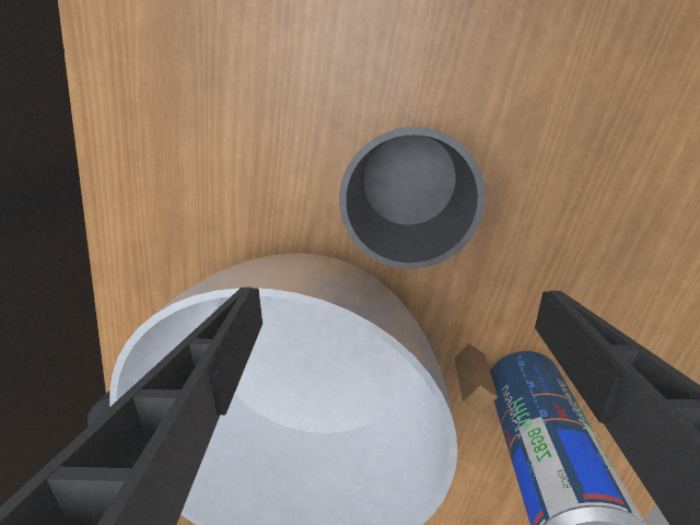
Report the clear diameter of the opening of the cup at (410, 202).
Approximately 3 inches
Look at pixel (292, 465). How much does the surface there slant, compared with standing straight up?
Approximately 14 degrees
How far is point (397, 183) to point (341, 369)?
Approximately 6 inches
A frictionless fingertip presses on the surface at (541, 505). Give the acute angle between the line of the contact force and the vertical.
Approximately 90 degrees
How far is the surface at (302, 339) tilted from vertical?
Approximately 90 degrees
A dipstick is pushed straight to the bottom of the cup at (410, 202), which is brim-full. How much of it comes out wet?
Approximately 2 inches
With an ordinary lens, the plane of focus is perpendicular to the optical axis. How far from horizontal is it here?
Approximately 24 degrees
